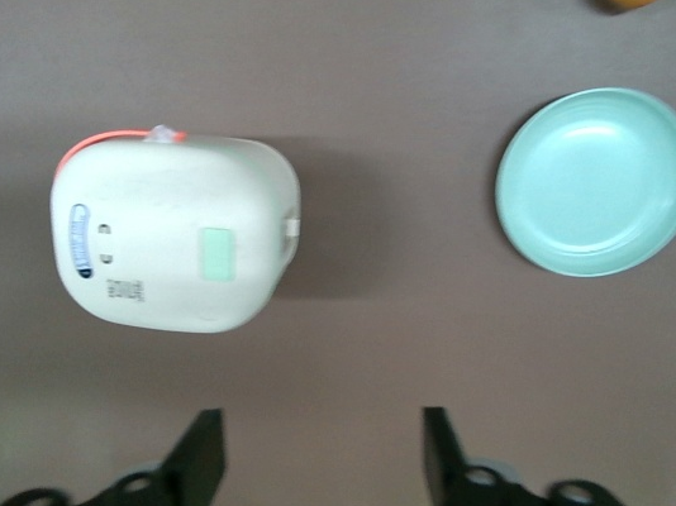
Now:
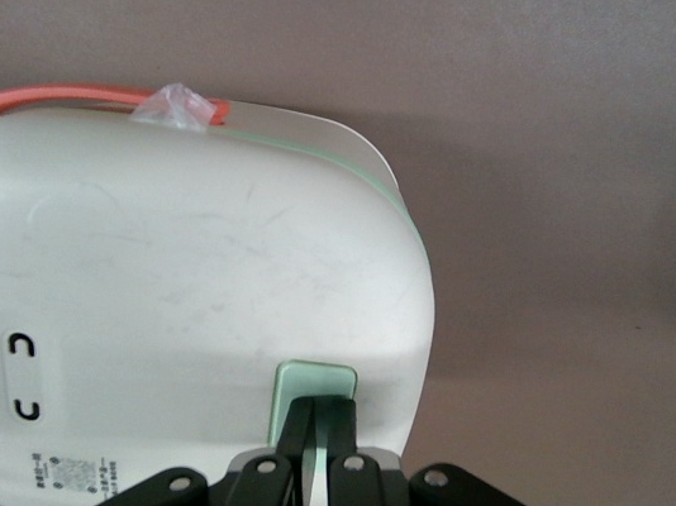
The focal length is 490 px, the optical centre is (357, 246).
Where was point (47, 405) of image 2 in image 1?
[114, 256]
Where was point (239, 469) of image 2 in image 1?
on the gripper
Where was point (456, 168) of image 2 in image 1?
[334, 164]
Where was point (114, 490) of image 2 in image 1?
[140, 296]
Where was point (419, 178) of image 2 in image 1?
[314, 171]
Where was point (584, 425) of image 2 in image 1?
[446, 327]
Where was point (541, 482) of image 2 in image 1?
[427, 372]
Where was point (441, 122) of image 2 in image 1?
[321, 138]
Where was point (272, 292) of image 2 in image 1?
[195, 199]
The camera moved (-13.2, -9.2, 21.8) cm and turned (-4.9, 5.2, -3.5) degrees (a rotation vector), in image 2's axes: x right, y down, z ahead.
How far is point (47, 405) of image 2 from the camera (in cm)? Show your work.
Same point in image 1: (114, 256)
Lens distortion: small
With the camera's turn undone = (114, 256) rotated by (4.9, -5.2, 3.5) degrees = (56, 196)
Disparity in y = 196 - 405 = -209 px
Pixels from centre = 196 - 246 = -50 px
Depth = (focal length * move down - pixels from centre * move ahead) / disparity = (490 * (-9.2) - (-50) * 21.8) / (-209) = (-4508 - (-1090)) / (-209) = -3418 / (-209) = 16.4 cm
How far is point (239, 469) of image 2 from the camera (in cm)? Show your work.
Same point in image 1: it moves with the camera, so can't triangulate
Depth ~ 10.7 cm
